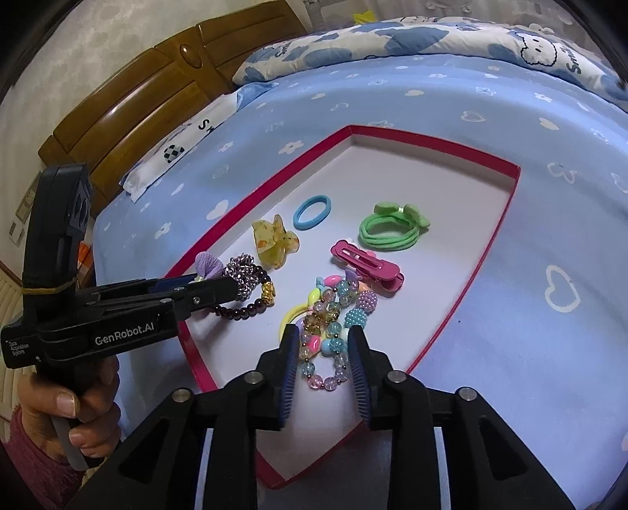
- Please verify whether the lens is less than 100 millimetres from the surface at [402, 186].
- No
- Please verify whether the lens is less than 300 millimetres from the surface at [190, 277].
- Yes
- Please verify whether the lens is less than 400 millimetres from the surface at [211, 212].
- Yes
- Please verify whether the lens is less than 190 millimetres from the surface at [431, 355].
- Yes
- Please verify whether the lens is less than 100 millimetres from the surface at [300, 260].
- No
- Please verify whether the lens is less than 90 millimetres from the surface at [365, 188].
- No
